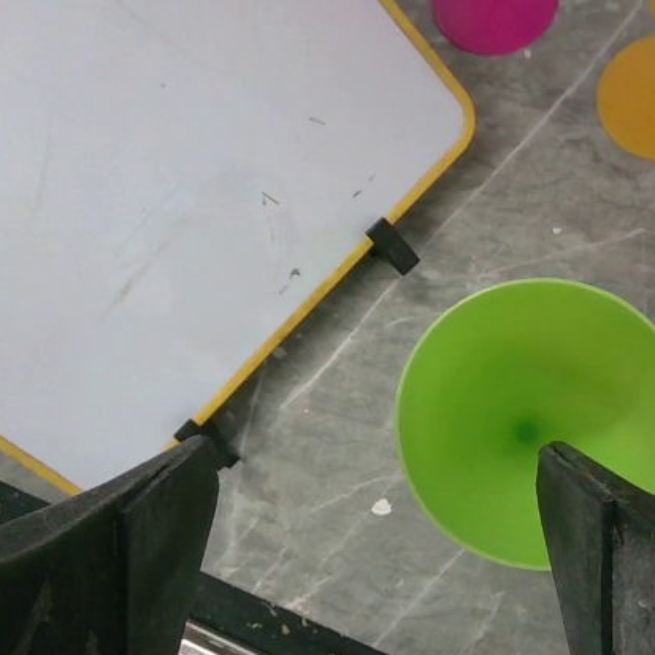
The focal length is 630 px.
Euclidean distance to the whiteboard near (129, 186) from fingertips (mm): 222
